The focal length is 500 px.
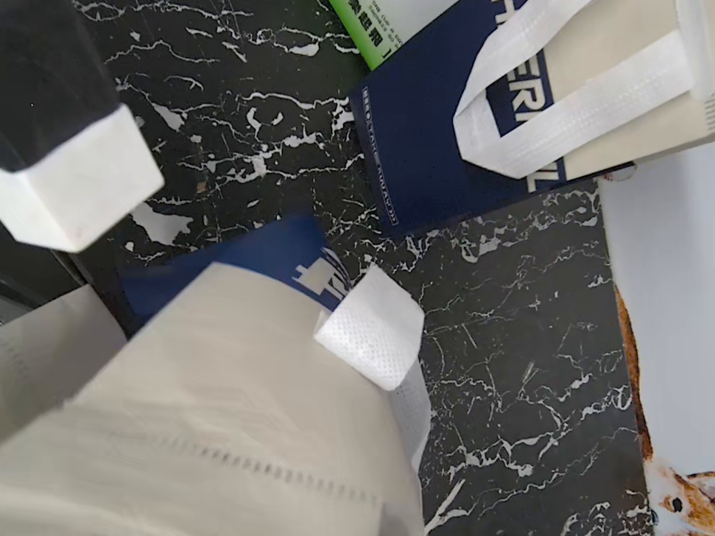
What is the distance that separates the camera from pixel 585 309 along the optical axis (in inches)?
21.66

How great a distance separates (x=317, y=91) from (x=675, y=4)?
0.267 m

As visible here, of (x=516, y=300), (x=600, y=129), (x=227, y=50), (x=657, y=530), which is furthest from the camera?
(x=657, y=530)

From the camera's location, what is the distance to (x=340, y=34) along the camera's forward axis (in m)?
0.447

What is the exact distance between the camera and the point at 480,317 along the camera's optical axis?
0.483 m

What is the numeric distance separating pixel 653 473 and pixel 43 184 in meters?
0.705

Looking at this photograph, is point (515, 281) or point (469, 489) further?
point (515, 281)

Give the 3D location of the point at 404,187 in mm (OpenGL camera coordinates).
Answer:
(36, 56, -389)

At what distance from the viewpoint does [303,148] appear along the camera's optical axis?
418mm

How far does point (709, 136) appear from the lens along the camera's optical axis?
23.6 centimetres

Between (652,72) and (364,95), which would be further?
(364,95)

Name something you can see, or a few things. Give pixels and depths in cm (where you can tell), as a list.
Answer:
- white handle (372,333): 15.2 cm
- beige panel (197,462)

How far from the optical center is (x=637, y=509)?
0.561m

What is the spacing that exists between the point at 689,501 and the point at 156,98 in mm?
687

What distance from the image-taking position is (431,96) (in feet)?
1.137

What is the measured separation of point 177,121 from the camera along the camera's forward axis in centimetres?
37.6

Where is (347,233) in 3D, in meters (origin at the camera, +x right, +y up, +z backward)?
(-0.009, 0.026, -0.428)

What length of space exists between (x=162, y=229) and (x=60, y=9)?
0.882 ft
